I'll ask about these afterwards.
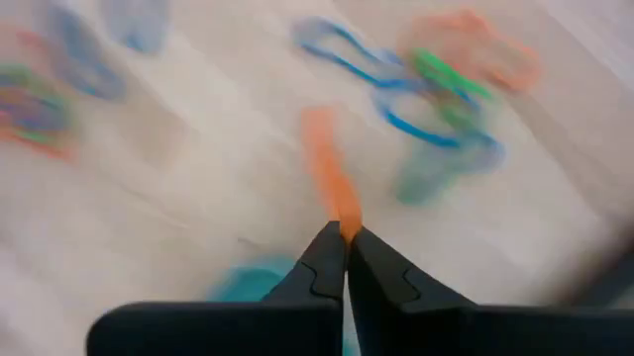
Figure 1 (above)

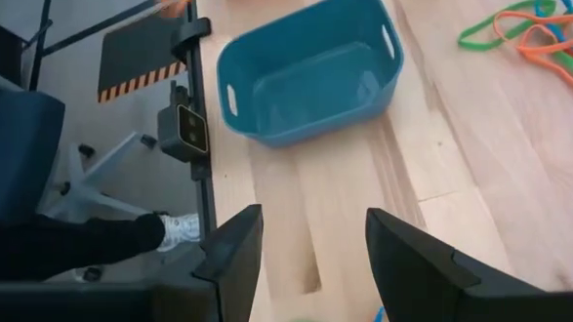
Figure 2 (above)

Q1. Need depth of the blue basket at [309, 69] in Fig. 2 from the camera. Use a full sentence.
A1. The estimated depth of the blue basket at [309, 69] in Fig. 2 from the camera is 0.328 m.

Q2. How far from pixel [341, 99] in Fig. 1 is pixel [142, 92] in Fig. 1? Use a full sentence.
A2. From pixel [142, 92] in Fig. 1 to pixel [341, 99] in Fig. 1 it is 0.154 m.

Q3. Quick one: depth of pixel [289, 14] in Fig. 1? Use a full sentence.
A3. In camera coordinates, pixel [289, 14] in Fig. 1 has a depth of 0.234 m.

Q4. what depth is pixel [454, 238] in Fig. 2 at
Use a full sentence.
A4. The camera is separated from pixel [454, 238] in Fig. 2 by 0.240 m.

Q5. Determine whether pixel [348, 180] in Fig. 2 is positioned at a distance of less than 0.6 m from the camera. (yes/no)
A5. Yes.

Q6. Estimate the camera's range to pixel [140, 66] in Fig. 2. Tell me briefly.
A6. Pixel [140, 66] in Fig. 2 sits 1.674 m from the camera.

